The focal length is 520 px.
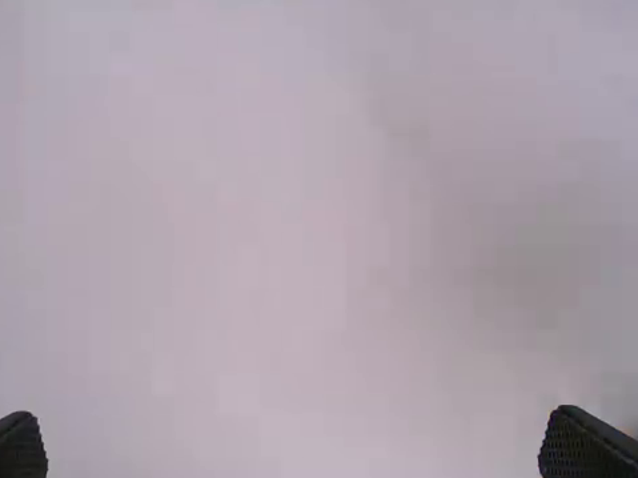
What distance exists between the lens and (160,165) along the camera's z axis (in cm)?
25.5

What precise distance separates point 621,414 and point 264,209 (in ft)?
0.66

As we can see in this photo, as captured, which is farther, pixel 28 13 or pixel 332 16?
pixel 332 16

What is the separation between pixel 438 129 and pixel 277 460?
0.21 meters

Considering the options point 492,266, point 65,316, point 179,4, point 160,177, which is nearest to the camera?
point 65,316

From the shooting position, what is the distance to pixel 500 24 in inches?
15.61

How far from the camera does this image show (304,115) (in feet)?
0.97

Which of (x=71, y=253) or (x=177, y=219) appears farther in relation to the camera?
(x=177, y=219)

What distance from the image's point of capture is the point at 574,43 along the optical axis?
0.41 m

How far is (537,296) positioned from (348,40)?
19.6cm

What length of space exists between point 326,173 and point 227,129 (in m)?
0.06

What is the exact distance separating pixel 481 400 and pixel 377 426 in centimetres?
5.4

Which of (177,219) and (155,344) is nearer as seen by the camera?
(155,344)

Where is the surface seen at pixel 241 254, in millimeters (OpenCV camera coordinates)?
(-36, 8, 243)

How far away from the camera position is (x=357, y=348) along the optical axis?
236 mm

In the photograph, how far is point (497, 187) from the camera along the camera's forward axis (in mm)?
311

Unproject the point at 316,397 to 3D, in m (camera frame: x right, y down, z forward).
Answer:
(-0.001, 0.067, 0.220)

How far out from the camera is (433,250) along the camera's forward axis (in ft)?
0.90

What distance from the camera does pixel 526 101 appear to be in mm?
358

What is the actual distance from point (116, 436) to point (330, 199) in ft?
0.49

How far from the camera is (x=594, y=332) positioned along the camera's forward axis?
0.28m

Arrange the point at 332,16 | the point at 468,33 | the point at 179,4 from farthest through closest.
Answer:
1. the point at 468,33
2. the point at 332,16
3. the point at 179,4

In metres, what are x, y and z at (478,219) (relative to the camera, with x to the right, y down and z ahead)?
(0.089, -0.011, 0.294)
